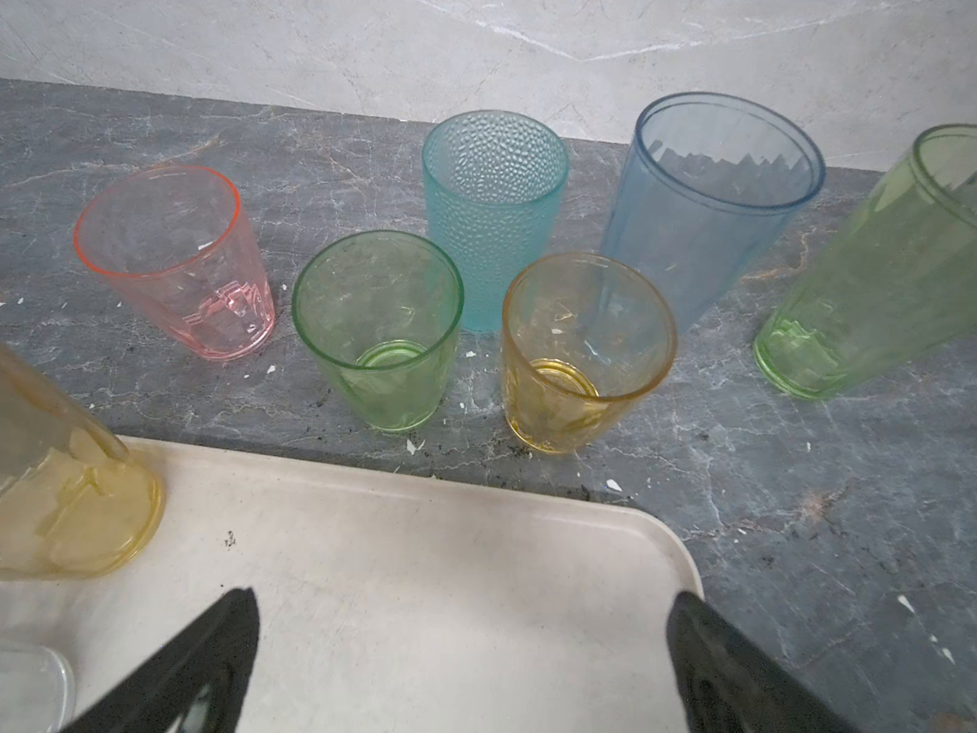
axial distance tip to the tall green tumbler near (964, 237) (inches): 4.8
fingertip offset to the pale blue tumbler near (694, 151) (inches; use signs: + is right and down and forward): +4.7, -3.4, +7.3
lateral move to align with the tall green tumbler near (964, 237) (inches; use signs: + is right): +8.2
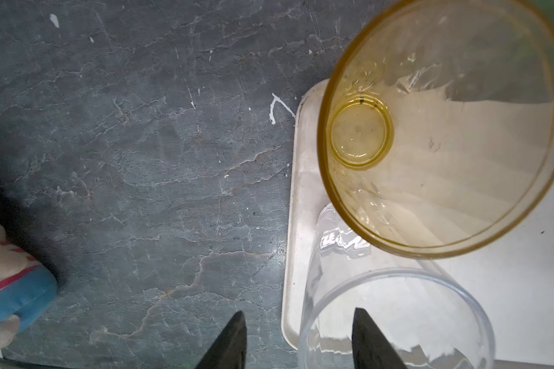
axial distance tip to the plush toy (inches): 4.2
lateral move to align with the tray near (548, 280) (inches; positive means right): +10.1
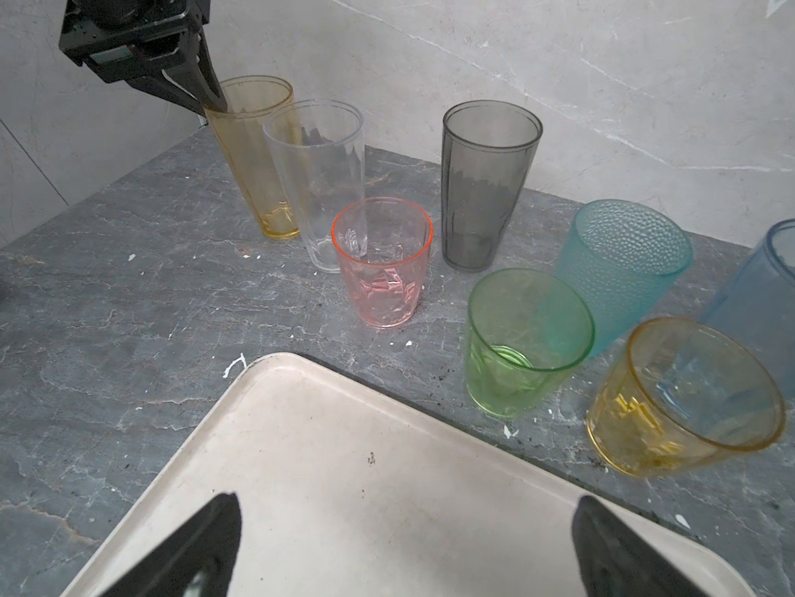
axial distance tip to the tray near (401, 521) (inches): 3.6
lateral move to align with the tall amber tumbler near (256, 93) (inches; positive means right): -6.2
